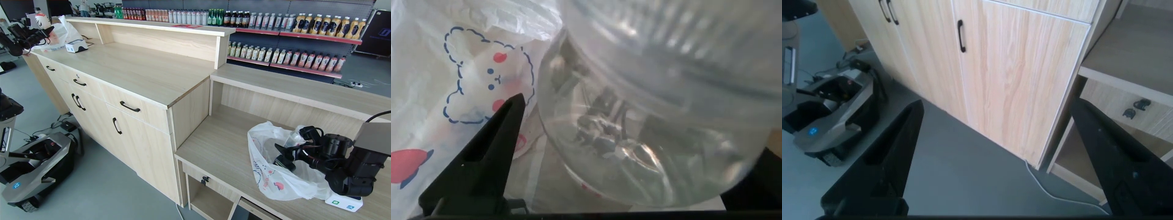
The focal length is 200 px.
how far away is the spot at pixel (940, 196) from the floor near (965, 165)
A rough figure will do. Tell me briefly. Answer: 19 cm or so.
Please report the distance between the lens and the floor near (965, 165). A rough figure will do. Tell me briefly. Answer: Around 106 cm.
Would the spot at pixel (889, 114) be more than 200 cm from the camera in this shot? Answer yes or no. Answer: No.
